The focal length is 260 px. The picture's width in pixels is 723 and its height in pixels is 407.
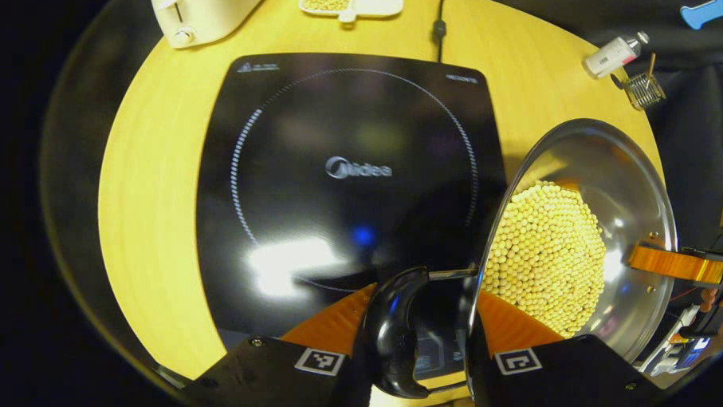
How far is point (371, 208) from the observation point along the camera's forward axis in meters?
0.192

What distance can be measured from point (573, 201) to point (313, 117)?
0.826 ft

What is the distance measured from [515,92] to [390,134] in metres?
0.237

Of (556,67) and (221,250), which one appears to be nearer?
(221,250)

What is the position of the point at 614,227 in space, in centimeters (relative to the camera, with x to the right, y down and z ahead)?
(25.8, 3.9, 16.6)

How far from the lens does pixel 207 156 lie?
0.184 meters

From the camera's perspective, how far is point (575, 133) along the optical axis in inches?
5.04

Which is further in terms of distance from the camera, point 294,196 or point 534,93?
point 534,93

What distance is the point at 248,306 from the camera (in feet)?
0.558

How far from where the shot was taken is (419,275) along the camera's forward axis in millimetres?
115

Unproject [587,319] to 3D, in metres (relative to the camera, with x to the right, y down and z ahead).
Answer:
(0.211, 0.146, 0.154)

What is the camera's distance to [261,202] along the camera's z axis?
7.30 inches

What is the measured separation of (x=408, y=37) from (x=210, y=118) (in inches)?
10.86

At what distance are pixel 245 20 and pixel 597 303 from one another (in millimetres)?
617

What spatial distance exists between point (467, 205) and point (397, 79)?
0.146 metres

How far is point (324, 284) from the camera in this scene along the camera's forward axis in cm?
17.9

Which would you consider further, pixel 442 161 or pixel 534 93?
pixel 534 93

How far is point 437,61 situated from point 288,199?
27.1cm

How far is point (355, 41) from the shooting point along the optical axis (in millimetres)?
269

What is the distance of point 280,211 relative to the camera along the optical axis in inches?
7.30

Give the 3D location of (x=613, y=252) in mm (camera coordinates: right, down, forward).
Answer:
(259, 72, 166)
